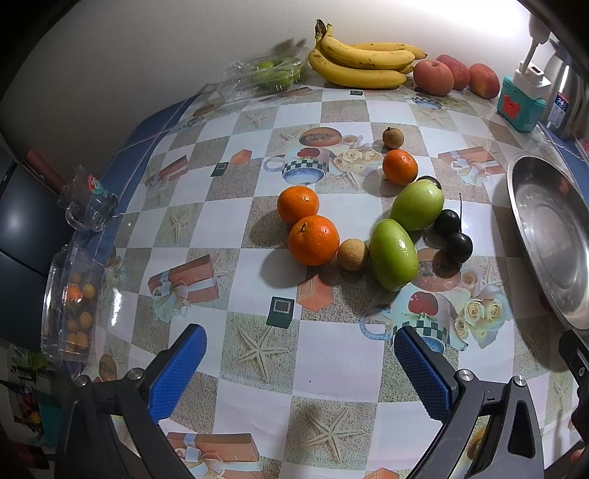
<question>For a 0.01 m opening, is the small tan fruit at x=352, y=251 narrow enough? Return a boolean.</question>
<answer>False</answer>
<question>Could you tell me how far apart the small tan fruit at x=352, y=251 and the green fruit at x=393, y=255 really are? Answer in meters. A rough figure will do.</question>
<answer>0.03 m.</answer>
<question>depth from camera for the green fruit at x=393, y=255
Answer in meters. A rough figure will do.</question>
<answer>0.15 m.</answer>
